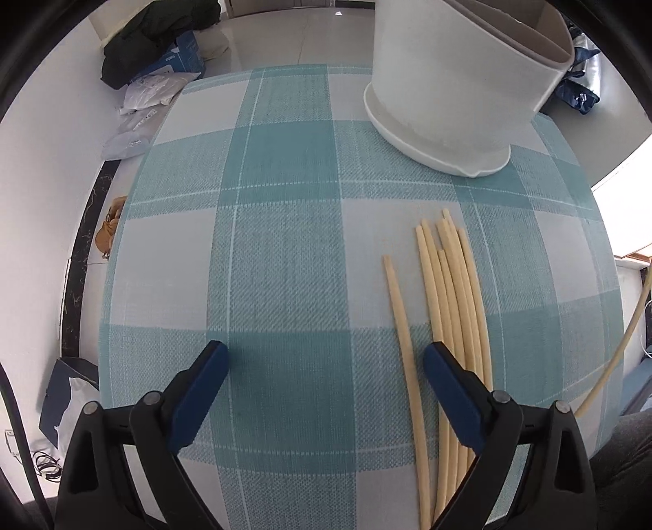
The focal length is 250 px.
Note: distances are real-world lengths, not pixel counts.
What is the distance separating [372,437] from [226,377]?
75 mm

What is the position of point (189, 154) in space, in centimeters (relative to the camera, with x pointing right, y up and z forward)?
(-9.6, 8.7, 14.3)

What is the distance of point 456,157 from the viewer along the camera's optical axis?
0.388 ft

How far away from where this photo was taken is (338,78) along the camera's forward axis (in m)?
0.167

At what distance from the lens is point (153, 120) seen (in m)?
0.561

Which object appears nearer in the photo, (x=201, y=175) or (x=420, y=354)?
(x=420, y=354)

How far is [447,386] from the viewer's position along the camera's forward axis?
0.274ft

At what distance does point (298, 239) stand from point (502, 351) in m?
0.127

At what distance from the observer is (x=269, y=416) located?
103 millimetres

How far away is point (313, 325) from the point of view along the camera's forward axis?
0.378 feet

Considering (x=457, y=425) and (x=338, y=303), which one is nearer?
(x=457, y=425)

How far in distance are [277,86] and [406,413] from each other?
246 mm

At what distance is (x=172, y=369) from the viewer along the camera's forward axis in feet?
0.352

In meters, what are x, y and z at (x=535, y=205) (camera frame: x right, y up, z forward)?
(0.158, 0.054, 0.134)

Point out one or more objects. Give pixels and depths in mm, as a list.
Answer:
- checked tablecloth (285,196): 133 mm
- white utensil holder (457,94): 80 mm

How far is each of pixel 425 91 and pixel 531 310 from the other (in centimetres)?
13.6

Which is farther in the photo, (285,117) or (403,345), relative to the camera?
(285,117)

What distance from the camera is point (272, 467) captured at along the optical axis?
9.6 centimetres
